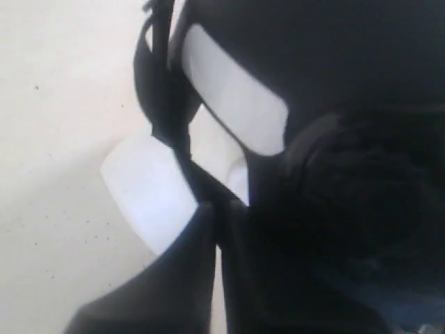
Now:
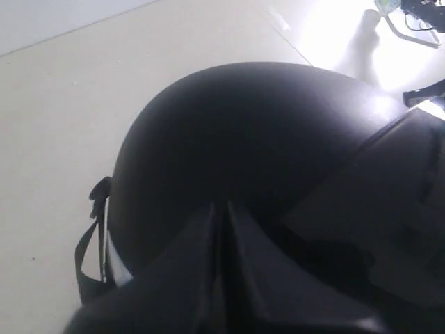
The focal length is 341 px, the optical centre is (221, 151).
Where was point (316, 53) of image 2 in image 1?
out of view
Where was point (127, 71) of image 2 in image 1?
out of view
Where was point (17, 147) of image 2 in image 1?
out of view
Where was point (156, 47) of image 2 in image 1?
out of view
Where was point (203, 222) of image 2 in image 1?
on the gripper
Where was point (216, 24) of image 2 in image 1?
out of view
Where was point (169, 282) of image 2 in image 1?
on the gripper
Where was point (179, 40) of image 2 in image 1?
out of view
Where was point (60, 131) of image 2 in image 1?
out of view
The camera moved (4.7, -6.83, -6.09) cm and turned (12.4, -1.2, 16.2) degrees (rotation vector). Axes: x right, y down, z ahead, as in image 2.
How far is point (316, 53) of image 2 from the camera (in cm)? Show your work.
Match in image 1: out of view, so can't triangulate
Depth by eye ≈ 88.6 cm
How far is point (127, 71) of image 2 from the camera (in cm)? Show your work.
Match in image 1: out of view, so can't triangulate
Depth by eye ≈ 61.0 cm
